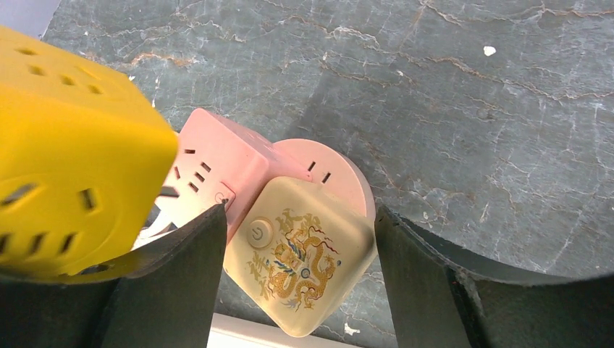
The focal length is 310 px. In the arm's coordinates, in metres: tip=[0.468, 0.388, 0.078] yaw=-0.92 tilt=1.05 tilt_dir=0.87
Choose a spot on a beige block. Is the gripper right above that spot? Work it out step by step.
Beige block: pixel (300, 272)
Spot straight below the gripper: (302, 210)
Gap right in the picture ≈ 0.004 m
Gap up in the picture ≈ -0.027 m
Picture right, in the arm's axes = (cos(yaw), sin(yaw)) = (cos(-0.92), sin(-0.92)) = (0.606, -0.796)
Picture up, in the arm's axes = (-sin(yaw), cos(yaw)) = (0.796, 0.606)
Move = gap right · picture right + gap up · picture up = 0.004 · (0.606, -0.796) + (-0.027) · (0.796, 0.606) = (-0.019, -0.020) m
Goal = tip + move = (0.468, 0.388) + (-0.019, -0.020) = (0.449, 0.368) m
Length of the move = √((-0.019)² + (-0.020)²) = 0.028 m
Lined up (within 0.02 m)? 0.028 ≥ 0.02, so no
